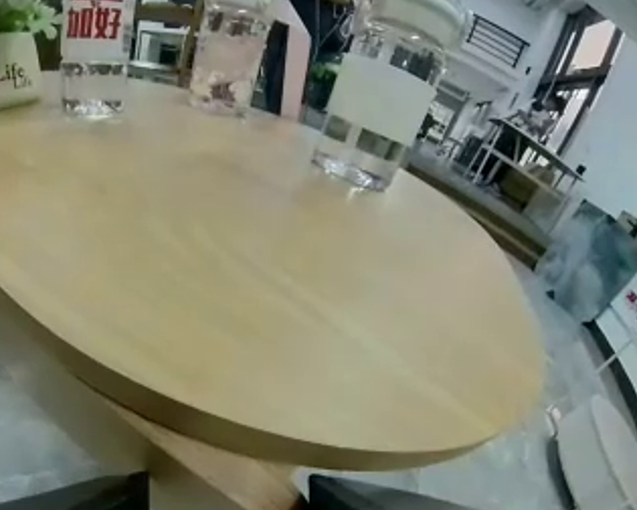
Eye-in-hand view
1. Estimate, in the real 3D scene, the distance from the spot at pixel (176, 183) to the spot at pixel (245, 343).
108 mm
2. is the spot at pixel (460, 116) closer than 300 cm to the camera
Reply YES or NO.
NO
